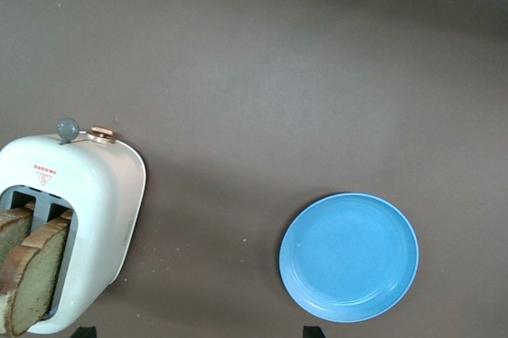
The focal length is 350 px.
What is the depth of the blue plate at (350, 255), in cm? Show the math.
Real size: about 19.9 cm
Opposite edges: (279, 258), (418, 258)
Size in pixels = 418 - 279 = 139 px
Depth = focal length * real size / size in pixels = 350 * 19.9 / 139 = 50.1 cm
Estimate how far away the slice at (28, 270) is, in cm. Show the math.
Real size: about 10.4 cm
Opposite edges: (13, 336), (39, 229)
Size in pixels = sqrt((39 - 13)^2 + (336 - 229)^2) = 110 px
Depth = focal length * real size / size in pixels = 350 * 10.4 / 110 = 33.1 cm
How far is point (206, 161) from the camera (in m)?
0.51
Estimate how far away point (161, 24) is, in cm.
47.6
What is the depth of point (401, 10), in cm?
46.0
